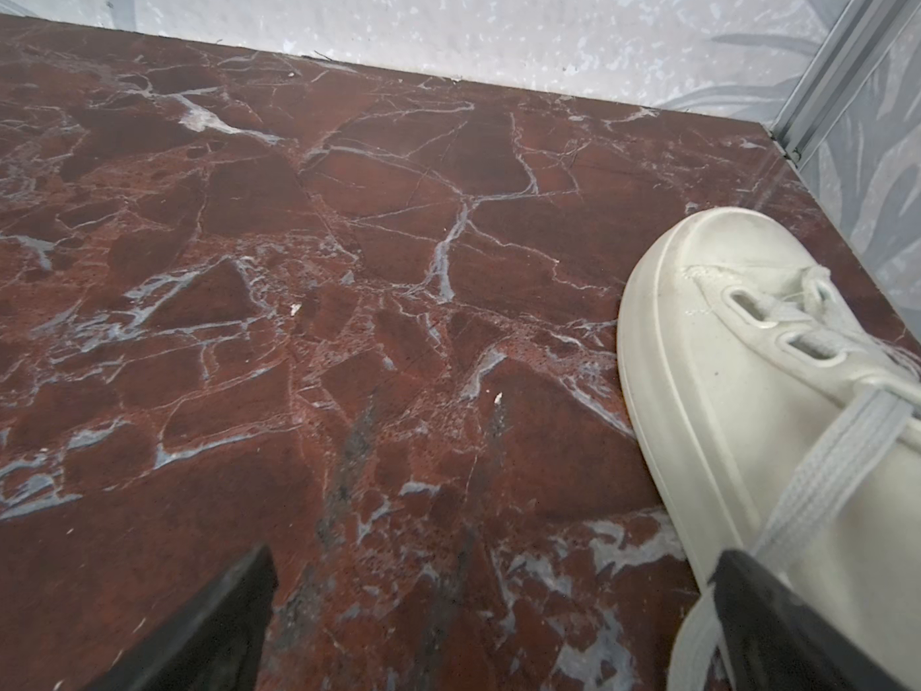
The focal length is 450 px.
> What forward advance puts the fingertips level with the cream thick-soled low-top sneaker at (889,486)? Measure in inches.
0.8 in.
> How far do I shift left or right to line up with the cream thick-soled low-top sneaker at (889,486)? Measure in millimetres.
103 mm to the right.
